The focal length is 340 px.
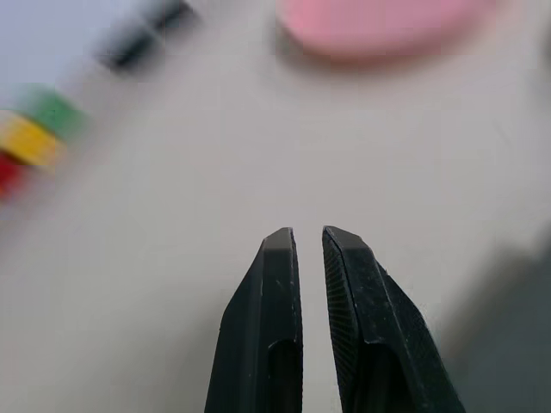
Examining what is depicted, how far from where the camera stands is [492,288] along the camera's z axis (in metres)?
0.14

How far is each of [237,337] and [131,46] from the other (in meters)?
0.47

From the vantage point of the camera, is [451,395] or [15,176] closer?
[451,395]

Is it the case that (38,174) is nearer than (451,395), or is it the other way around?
(451,395)

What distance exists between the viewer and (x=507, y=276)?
145 millimetres

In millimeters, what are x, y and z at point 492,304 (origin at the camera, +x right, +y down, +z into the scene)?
(91, 40, 141)

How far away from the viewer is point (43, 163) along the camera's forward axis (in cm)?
37.7

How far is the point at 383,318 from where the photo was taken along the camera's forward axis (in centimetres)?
6.3

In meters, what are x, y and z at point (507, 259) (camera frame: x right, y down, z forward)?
(0.103, 0.023, 0.149)

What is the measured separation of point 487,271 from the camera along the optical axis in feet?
0.49

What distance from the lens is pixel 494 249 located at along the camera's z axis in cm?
15.4

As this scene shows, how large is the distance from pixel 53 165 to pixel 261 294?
385mm

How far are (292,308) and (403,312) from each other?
0.85 inches

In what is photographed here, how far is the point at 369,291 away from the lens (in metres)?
0.07

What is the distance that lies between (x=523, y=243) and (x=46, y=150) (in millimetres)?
448

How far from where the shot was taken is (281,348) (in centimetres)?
5.9

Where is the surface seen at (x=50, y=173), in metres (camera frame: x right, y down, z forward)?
(-0.240, -0.037, 0.360)

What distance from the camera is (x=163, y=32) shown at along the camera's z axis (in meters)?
0.44

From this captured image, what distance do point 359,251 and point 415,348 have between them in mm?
24

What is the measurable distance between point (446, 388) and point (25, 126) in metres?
0.44
